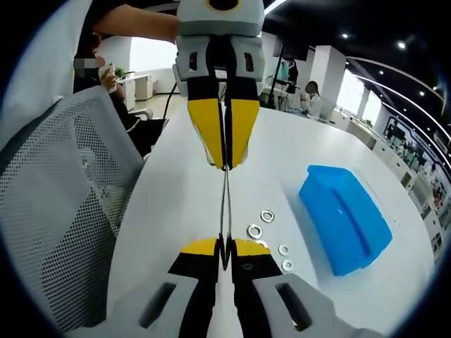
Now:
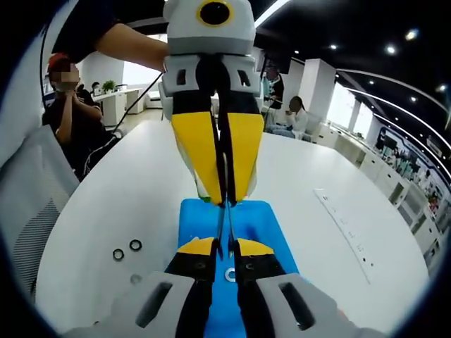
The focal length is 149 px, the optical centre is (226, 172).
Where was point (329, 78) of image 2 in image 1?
[340, 65]
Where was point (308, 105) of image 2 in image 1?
[320, 91]
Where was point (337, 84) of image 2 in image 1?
[346, 70]
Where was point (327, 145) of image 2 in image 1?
[340, 128]
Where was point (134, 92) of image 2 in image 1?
[143, 78]
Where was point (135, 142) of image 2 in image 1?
hidden
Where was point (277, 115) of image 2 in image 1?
[291, 100]
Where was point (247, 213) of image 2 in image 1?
[337, 177]
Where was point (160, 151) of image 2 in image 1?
hidden
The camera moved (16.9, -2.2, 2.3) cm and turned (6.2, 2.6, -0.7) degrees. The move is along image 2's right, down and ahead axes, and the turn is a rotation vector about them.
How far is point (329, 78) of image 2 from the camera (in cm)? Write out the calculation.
Match in image 1: (340, 65)
Lens distortion: too large to triangulate
Estimated depth ≈ 270.6 cm
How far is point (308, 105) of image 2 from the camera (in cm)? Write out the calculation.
Match in image 1: (320, 91)
Lens distortion: too large to triangulate
Estimated depth ≈ 321.4 cm
